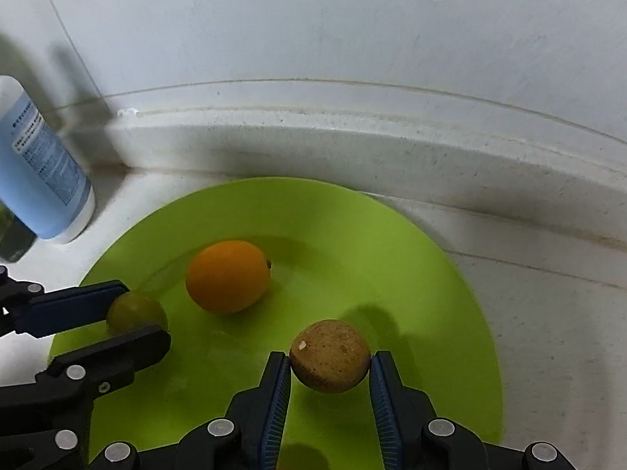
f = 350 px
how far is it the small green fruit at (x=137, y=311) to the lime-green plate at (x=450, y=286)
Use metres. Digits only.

0.136

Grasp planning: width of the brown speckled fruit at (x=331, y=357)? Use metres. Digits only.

0.027

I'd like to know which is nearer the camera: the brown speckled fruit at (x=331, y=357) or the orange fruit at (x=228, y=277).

brown speckled fruit

